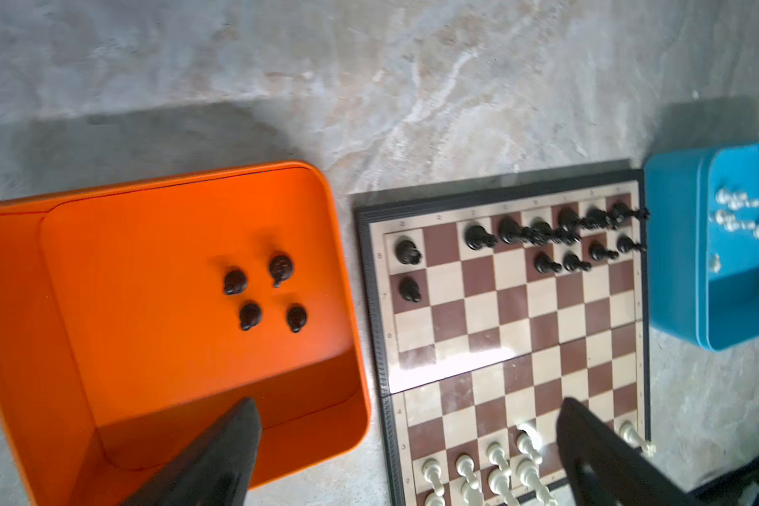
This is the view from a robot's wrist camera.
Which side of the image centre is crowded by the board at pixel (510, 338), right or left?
Right

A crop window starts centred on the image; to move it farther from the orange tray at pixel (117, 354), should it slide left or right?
Right

